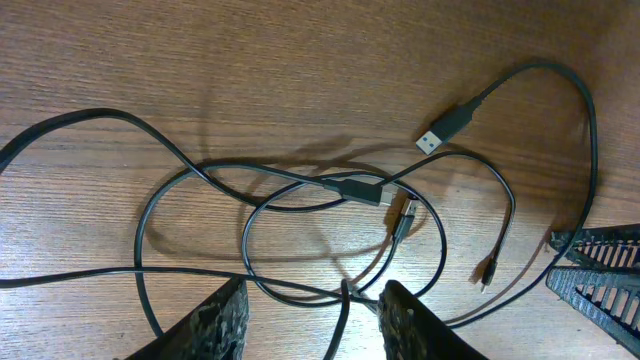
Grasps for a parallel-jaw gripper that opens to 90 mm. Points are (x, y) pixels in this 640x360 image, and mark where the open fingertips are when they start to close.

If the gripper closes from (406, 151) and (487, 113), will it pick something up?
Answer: No

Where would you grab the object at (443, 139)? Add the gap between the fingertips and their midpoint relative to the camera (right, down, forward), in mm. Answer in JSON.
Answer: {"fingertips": [[432, 103], [457, 144]], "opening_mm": 37, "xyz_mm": [85, -39, 222]}

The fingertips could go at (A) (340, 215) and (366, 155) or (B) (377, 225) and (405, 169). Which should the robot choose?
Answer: A

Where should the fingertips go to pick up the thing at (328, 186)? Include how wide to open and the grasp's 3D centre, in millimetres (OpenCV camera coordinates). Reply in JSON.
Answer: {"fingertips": [[341, 146], [348, 224]], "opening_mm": 55, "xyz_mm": [16, 4, 214]}

